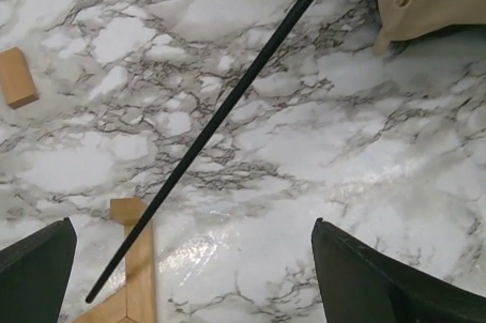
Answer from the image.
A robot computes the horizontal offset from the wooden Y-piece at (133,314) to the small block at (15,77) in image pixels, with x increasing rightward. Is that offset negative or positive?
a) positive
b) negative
b) negative
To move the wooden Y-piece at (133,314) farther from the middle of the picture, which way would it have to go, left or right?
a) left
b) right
a) left
